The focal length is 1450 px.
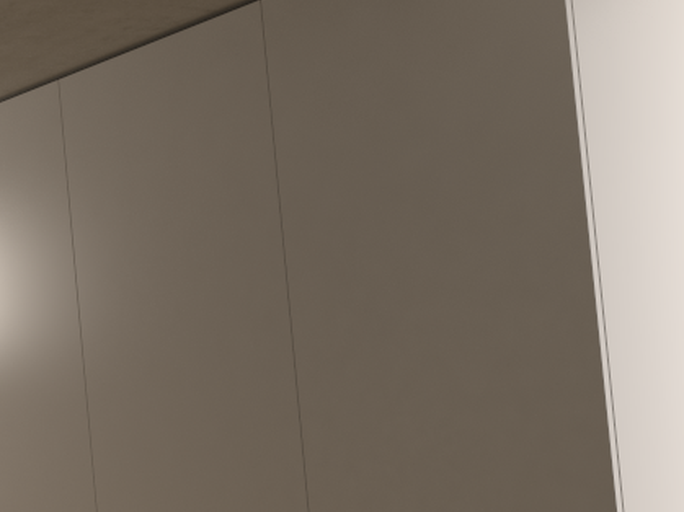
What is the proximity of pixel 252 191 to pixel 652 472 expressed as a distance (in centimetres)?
113

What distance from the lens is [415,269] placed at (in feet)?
10.1

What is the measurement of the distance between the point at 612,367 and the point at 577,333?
0.09 metres

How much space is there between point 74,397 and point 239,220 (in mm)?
809

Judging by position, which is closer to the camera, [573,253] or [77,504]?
[573,253]

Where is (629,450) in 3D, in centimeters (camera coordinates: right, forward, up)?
(54, 281, -37)

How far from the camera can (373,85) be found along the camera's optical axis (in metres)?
3.17

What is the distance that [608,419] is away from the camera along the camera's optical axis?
2.78 metres

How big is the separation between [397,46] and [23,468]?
175 centimetres

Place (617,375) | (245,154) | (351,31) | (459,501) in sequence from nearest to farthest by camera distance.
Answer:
1. (617,375)
2. (459,501)
3. (351,31)
4. (245,154)

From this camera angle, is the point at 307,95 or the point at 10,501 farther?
the point at 10,501

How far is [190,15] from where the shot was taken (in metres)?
3.52

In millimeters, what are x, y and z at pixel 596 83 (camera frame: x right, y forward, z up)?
(479, 2887, 325)

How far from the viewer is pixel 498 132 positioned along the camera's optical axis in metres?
2.95

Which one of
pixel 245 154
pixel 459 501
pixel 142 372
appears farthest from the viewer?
pixel 142 372

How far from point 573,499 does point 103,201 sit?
1.58 metres

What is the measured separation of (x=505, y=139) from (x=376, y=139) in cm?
34

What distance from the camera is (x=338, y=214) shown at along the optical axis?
3.23 m

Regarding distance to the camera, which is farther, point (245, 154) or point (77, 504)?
point (77, 504)

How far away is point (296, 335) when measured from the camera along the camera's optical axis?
131 inches

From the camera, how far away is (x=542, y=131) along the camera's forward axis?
2.88 m

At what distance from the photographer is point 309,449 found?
3294 mm

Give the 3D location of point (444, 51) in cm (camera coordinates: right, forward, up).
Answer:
(20, 304, 41)
